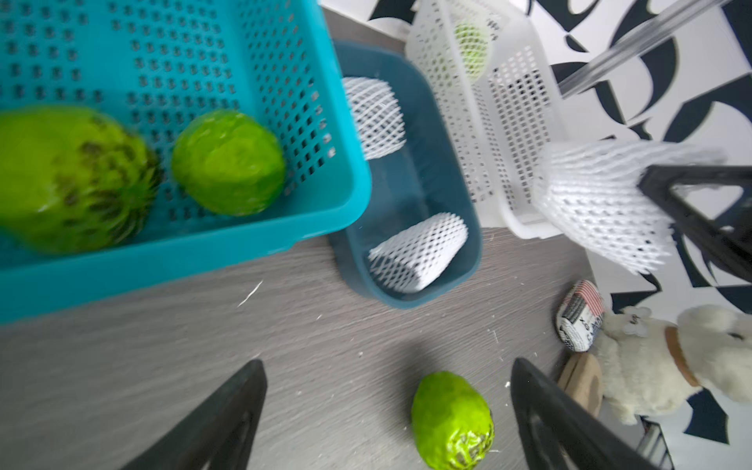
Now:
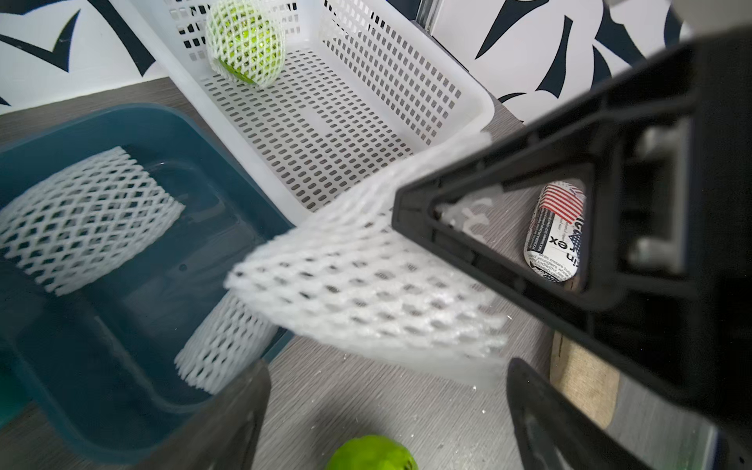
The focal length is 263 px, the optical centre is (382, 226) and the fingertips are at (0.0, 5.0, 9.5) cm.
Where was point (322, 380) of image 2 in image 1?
[428, 321]
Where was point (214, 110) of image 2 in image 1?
[470, 90]
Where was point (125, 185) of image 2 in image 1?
[395, 110]
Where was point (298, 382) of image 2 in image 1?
[416, 314]
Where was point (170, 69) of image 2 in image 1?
[451, 49]
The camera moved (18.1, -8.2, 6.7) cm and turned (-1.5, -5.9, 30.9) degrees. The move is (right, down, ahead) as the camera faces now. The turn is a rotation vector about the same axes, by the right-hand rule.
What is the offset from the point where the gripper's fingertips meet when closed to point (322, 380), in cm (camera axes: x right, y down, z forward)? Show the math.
Match in image 1: (428, 321)
Lens distortion: small
Without the rotation = (428, 321) rotated by (1.5, 5.9, -30.9) degrees = (497, 271)
Disparity in x = 497 - 322 = 175 px
Pixels from centre = 497 - 382 = 115 px
Depth = (focal length * move right - pixels from centre * move ahead) / disparity = (263 * 18.1 - 115 * 6.7) / 175 = (4760.3 - 770.5) / 175 = 3989.8 / 175 = 22.8 cm
Right of the camera: about -5.2 cm
Down from the camera: about 12.5 cm
From the fingertips = (right, down, depth) - fingertips = (-5.2, 12.5, 22.8) - (0.0, 5.0, 9.5) = (-5.2, 7.5, 13.3) cm
Between the fingers? no
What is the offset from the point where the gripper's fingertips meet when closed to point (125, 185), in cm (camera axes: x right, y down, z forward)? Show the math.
Match in image 1: (395, 110)
Lens distortion: small
Without the rotation = (395, 110) rotated by (1.5, 5.9, -30.9) degrees = (357, 105)
Disparity in x = 357 - 125 = 232 px
Pixels from centre = 357 - 382 = -25 px
Depth = (focal length * move right - pixels from centre * move ahead) / disparity = (263 * 18.1 - (-25) * 6.7) / 232 = (4760.3 - (-167.5)) / 232 = 4927.8 / 232 = 21.2 cm
Right of the camera: about -20.9 cm
Down from the camera: about -3.1 cm
From the fingertips = (right, down, depth) - fingertips = (-20.9, -3.1, 21.2) - (0.0, 5.0, 9.5) = (-20.9, -8.1, 11.7) cm
Between the fingers? no
